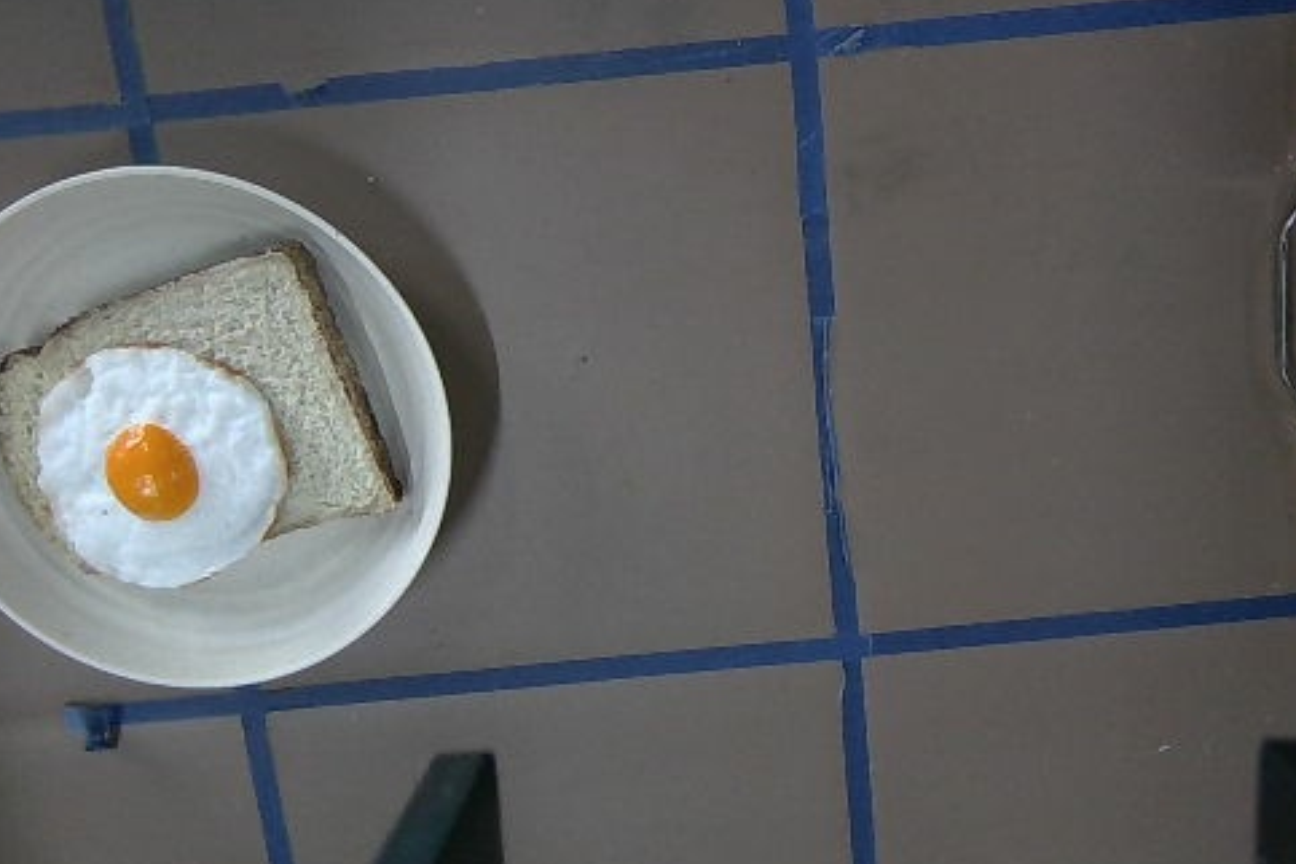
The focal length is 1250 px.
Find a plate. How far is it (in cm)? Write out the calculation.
Pixel: (95, 237)
Edges: (182, 170), (182, 685)
Size in pixels = 685 − 170 = 515 px
True size ≈ 19.8 cm
Distance from the camera = focal length × true size / size in pixels = 1250 × 19.8 / 515 = 48.1 cm
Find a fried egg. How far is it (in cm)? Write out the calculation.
Pixel: (162, 457)
Edges: (38, 466), (285, 466)
Size in pixels = 285 − 38 = 247 px
True size ≈ 9.2 cm
Distance from the camera = focal length × true size / size in pixels = 1250 × 9.2 / 247 = 46.6 cm
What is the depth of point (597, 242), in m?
0.470
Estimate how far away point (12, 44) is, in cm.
45.1
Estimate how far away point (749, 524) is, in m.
0.494
